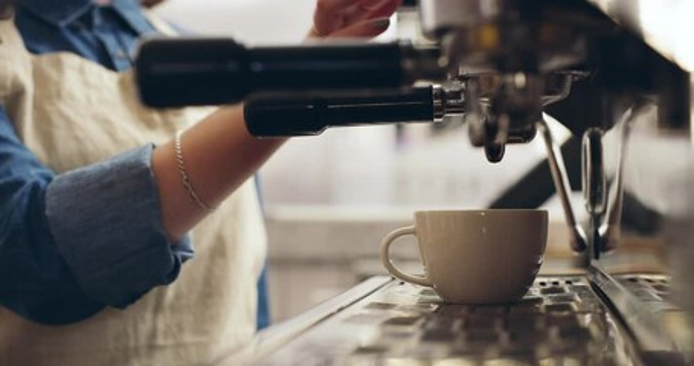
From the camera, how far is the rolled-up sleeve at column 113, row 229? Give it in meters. 1.11
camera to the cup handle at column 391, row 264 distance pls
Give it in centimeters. 109
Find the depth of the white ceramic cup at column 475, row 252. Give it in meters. 1.02
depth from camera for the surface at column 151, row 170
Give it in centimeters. 110
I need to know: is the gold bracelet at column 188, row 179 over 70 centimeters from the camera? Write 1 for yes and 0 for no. 1
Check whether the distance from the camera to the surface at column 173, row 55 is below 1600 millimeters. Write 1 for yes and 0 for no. 1
